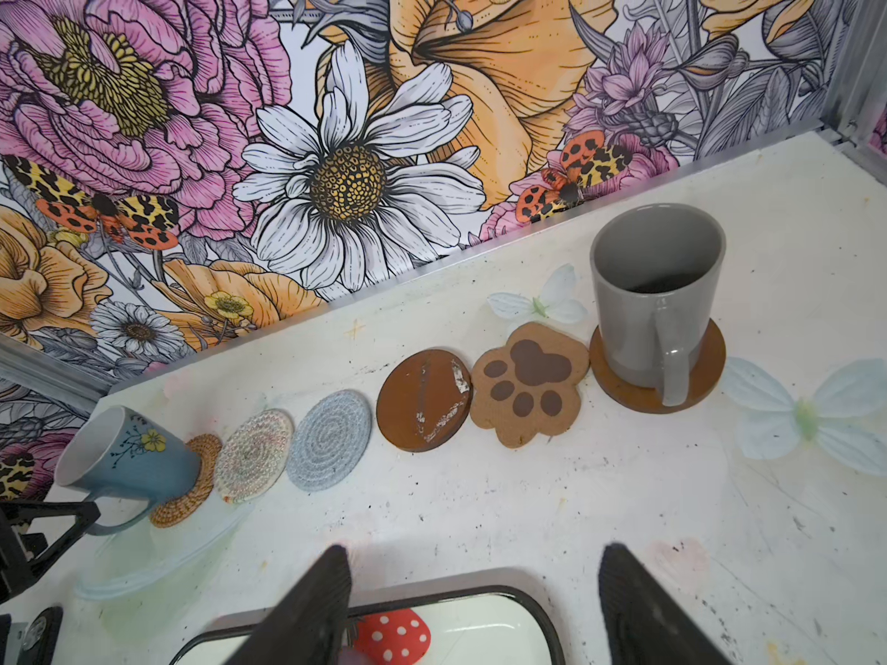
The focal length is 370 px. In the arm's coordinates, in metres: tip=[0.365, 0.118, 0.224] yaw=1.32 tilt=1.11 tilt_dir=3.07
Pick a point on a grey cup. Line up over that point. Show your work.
Grey cup: at (658, 300)
Spot straight below the gripper: (579, 607)
Offset right in the picture ≈ 0.086 m
Offset up in the picture ≈ 0.140 m
Picture right, in the arm's axes = (cos(yaw), sin(yaw)) = (cos(1.32), sin(1.32)) = (0.248, 0.969)
Picture up, in the arm's axes = (-sin(yaw), cos(yaw)) = (-0.969, 0.248)
Move = offset right * picture right + offset up * picture up = 0.086 * (0.248, 0.969) + 0.140 * (-0.969, 0.248) = (-0.114, 0.118) m
New position = tip + move = (0.365, 0.118) + (-0.114, 0.118) = (0.251, 0.236) m
Length of the move = sqrt((-0.114)^2 + 0.118^2) = 0.164 m
Lined up to begin with (within 0.02 m)? 0.164 >= 0.02, so no
